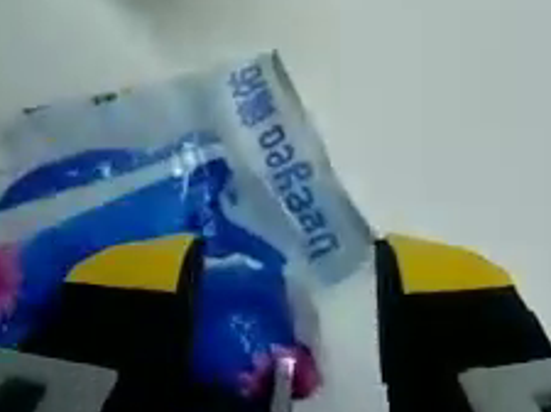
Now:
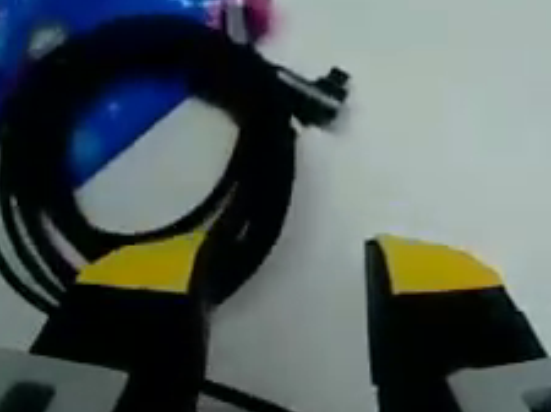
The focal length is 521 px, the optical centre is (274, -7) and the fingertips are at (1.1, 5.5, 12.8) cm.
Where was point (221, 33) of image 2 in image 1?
[263, 403]
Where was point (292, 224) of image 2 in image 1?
out of view
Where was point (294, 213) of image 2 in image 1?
out of view
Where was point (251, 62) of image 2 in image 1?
out of view
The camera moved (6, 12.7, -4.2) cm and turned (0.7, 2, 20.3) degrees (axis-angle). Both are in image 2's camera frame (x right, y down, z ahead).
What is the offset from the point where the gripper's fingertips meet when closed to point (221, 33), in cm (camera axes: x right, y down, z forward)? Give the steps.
In image 1: (263, 403)
Lens distortion: too large to triangulate
Depth ~ 17.7 cm
Right of the camera = (x - centre x) * depth / focal length = (221 - 274) * 17.7 / 521 = -1.8 cm
Down from the camera = (y - centre y) * depth / focal length = (33 - (-7)) * 17.7 / 521 = 1.4 cm
From the fingertips = (right, down, depth) - fingertips = (-1.8, 1.4, 17.7) - (1.1, 5.5, 12.8) = (-2.9, -4.1, 4.9) cm
If I closed now, would that point be between the fingertips? no
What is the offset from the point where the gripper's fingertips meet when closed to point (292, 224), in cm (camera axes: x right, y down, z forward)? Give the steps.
In image 1: out of view, so can't triangulate
Depth ~ 15.2 cm
Right of the camera ~ 0.6 cm
Down from the camera ~ 7.2 cm
From the fingertips = (right, down, depth) - fingertips = (0.6, 7.2, 15.2) - (1.1, 5.5, 12.8) = (-0.5, 1.7, 2.4) cm
If I closed now, would that point be between the fingertips? no
